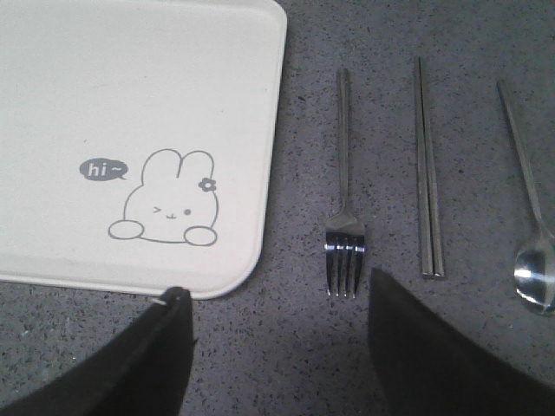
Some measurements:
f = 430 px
Tell me which way, left or right, the TCP should go for the silver fork at (344, 174). Answer: right
Left or right: which way must the jaws travel to line up with the spoon at (538, 268)? Answer: right
How far ahead of the fingertips is the silver fork at (344, 174), measured along the gripper's pointing direction, in mm? Answer: approximately 179mm
How far ahead, along the approach direction, is the spoon at (538, 268) from the gripper fingers, in mm? Answer: approximately 131mm
